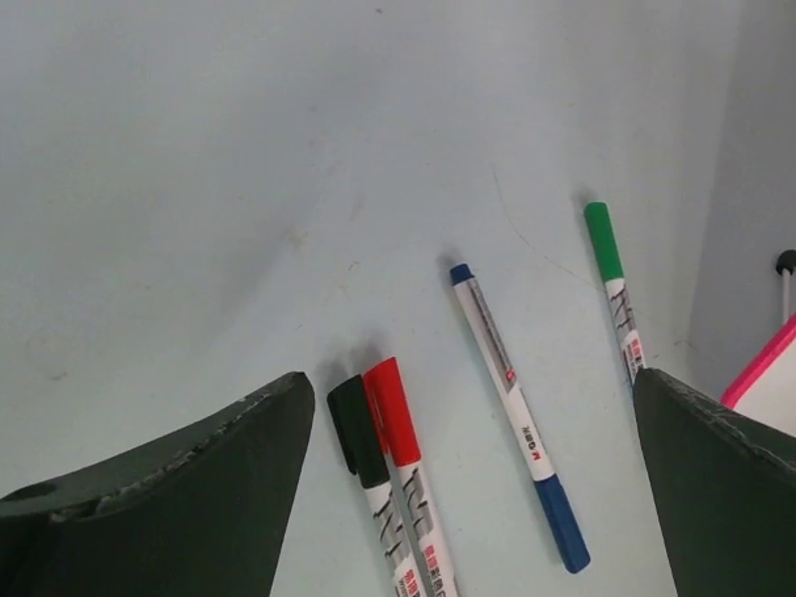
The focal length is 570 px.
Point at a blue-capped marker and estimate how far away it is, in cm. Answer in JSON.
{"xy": [548, 486], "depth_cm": 24.3}
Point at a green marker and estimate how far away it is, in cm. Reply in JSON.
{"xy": [598, 222], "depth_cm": 29.3}
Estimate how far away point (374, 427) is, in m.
0.215
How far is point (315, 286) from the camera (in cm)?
22.5
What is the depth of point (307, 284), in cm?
22.4
